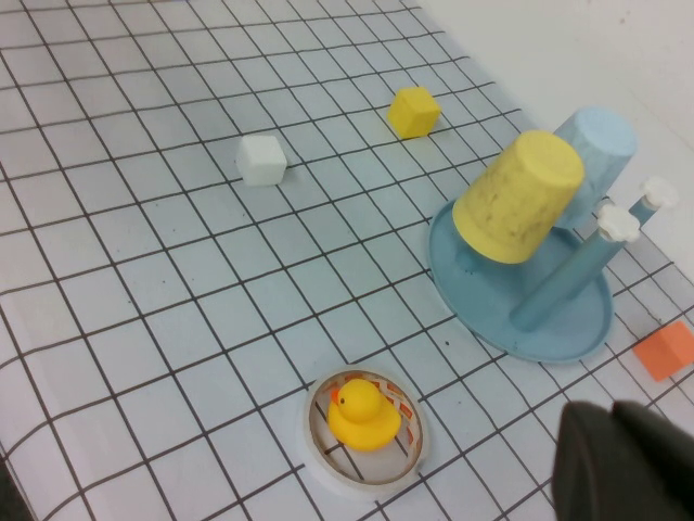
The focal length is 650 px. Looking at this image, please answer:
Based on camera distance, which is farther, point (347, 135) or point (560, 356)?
point (347, 135)

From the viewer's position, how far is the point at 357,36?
0.738 m

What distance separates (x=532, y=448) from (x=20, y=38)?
546mm

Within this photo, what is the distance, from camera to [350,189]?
59.7 centimetres

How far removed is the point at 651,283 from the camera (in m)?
0.652

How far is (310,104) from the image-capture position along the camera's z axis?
64.6 cm

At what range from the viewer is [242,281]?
0.502 m

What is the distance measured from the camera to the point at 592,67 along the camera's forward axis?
0.688 meters

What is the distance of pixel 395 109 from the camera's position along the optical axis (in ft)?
2.155

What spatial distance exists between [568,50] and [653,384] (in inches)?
14.11

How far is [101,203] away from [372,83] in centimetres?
32.6

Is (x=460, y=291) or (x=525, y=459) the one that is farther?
(x=460, y=291)

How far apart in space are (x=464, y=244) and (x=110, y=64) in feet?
1.169

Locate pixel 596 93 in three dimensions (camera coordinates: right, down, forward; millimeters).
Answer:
(272, -184, 694)

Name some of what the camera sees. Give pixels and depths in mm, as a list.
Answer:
- rubber duck [361, 416]: 428 mm

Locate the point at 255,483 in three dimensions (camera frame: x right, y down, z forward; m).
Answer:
(-0.052, 0.136, 0.417)

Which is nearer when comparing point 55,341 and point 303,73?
point 55,341

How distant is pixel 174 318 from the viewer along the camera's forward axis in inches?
18.35
